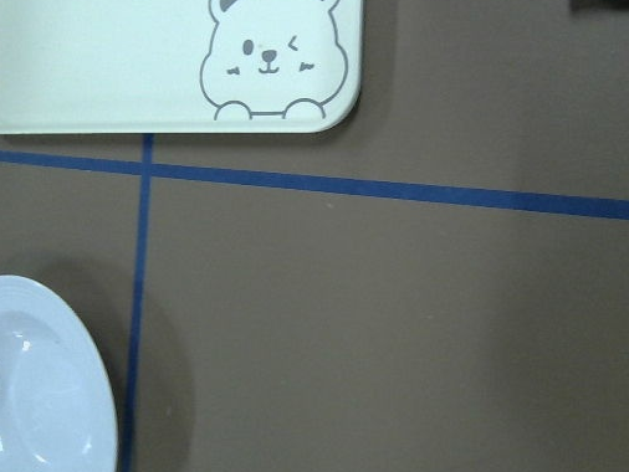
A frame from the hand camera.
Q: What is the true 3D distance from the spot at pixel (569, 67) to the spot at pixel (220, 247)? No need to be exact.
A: 25 cm
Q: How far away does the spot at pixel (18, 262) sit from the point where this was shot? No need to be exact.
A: 51 cm
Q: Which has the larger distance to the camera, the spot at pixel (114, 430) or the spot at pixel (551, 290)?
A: the spot at pixel (114, 430)
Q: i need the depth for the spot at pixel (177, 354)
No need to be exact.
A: 43 cm
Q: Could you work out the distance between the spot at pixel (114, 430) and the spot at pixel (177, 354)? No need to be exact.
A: 7 cm
